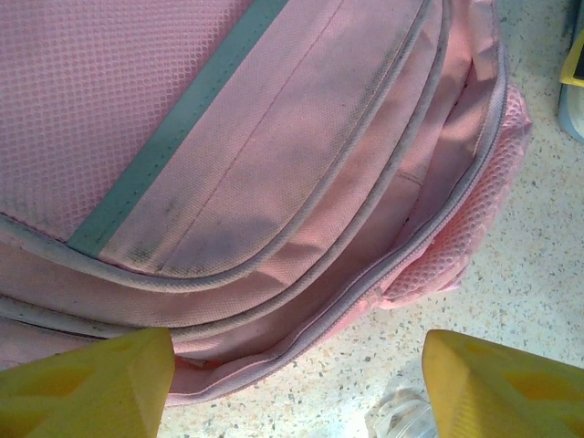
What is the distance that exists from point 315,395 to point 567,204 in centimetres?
23.8

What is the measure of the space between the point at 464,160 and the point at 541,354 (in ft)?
0.60

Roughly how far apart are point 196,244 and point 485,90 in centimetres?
14.3

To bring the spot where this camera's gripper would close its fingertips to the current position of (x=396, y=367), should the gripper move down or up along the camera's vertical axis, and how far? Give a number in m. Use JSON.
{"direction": "down", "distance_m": 0.058}

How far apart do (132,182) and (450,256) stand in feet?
0.43

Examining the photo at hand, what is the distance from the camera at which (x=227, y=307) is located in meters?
0.13

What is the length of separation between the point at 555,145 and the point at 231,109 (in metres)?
0.28

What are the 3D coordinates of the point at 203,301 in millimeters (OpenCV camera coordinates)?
(-31, 29, 123)

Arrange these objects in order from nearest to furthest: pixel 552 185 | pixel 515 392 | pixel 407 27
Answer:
pixel 515 392
pixel 407 27
pixel 552 185

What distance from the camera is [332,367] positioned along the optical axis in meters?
0.21

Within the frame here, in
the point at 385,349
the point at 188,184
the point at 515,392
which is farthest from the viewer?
the point at 385,349

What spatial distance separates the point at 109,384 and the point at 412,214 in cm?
13.4

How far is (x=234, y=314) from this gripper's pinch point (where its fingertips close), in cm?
4.2

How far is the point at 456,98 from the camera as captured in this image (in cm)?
16.8

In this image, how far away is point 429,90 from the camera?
6.19 inches

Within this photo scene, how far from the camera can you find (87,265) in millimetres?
100

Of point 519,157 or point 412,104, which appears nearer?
point 412,104

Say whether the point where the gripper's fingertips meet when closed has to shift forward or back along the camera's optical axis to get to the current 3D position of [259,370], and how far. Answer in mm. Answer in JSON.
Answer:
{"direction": "forward", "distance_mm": 44}

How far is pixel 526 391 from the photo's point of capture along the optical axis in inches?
2.78

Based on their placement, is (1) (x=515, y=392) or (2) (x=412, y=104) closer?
(1) (x=515, y=392)

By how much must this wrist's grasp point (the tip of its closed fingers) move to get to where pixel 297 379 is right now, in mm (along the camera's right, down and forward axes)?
(2, 57, 109)

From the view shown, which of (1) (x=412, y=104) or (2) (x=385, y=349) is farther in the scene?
(2) (x=385, y=349)

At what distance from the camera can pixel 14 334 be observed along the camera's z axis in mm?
112

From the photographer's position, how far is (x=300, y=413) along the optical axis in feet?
0.66

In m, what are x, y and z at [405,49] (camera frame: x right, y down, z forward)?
(0.046, -0.069, 0.144)

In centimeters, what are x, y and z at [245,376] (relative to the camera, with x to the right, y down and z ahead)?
(-1.8, 6.1, 13.7)

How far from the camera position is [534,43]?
0.911 ft
